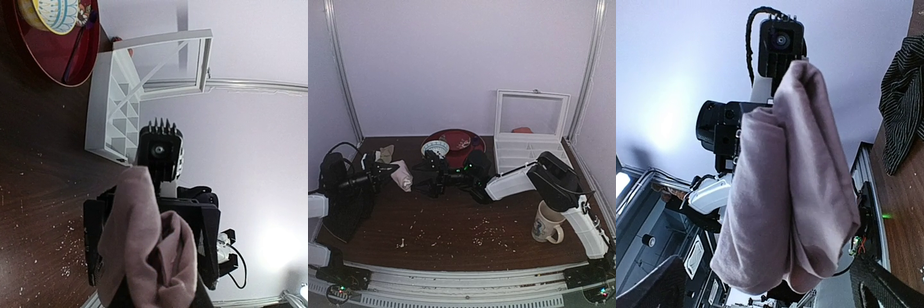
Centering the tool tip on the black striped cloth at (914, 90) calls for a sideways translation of 205 millimeters right.
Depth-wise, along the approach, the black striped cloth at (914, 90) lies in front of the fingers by 194 millimeters.
